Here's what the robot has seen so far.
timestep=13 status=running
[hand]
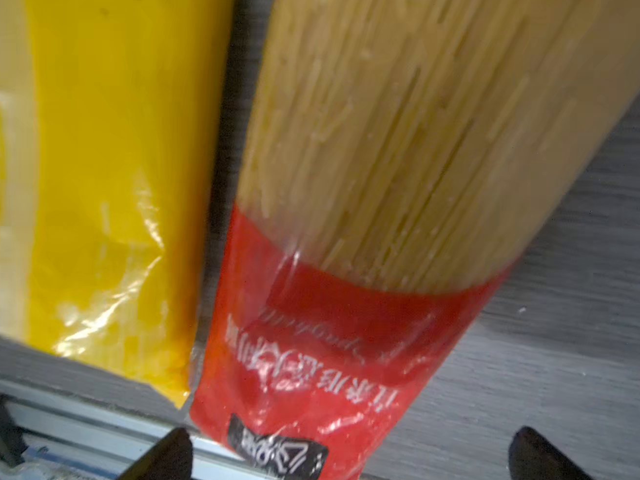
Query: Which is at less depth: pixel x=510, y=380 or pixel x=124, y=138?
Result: Pixel x=124, y=138.
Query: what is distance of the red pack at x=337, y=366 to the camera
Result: 0.097 m.
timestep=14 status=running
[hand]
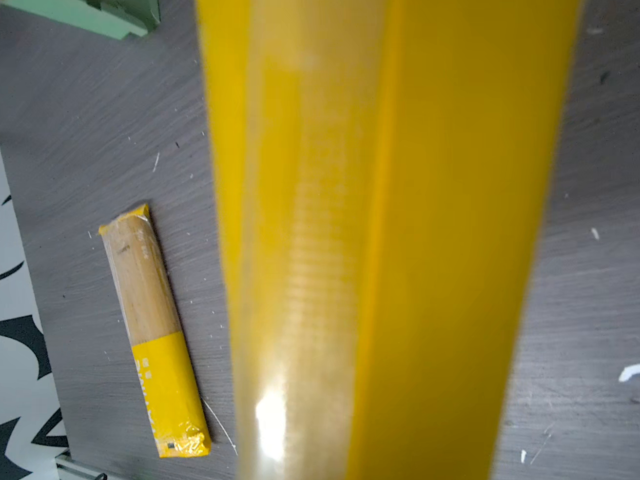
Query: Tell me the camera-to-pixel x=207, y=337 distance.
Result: 0.363 m.
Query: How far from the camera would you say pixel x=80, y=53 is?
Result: 0.453 m.
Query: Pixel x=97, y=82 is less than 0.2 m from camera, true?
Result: No.
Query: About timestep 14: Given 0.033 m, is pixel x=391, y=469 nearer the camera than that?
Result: No.
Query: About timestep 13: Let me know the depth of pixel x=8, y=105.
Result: 0.099 m.
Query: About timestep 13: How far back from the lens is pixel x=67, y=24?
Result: 0.087 m.
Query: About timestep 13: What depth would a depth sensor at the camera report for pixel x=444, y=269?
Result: 0.080 m.
